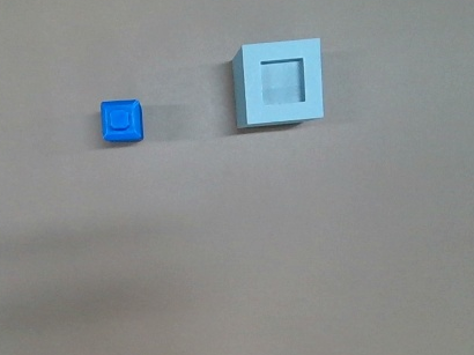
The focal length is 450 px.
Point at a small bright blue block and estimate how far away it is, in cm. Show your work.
Pixel: (119, 116)
Endpoints: (120, 101), (123, 141)
Apparent size = √((123 − 120)² + (141 − 101)²) = 40 px
Physical size ≈ 4.7 cm
Distance = focal length × physical size ÷ apparent size = 450 × 4.7 ÷ 40 = 52.9 cm
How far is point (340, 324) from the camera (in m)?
0.63
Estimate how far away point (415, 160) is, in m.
0.60
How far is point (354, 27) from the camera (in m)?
0.58
